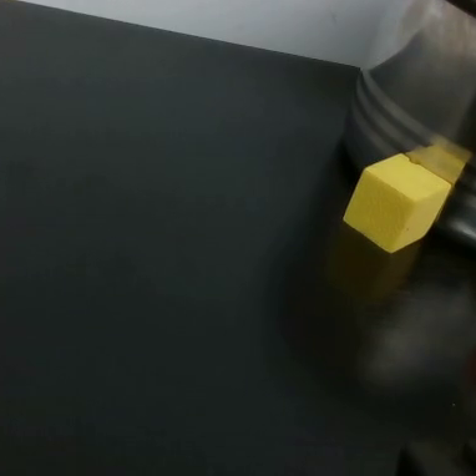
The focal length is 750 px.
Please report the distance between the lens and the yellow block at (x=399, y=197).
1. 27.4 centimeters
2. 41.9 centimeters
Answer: 2
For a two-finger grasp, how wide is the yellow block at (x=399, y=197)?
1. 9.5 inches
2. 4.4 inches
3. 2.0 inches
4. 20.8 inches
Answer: 3
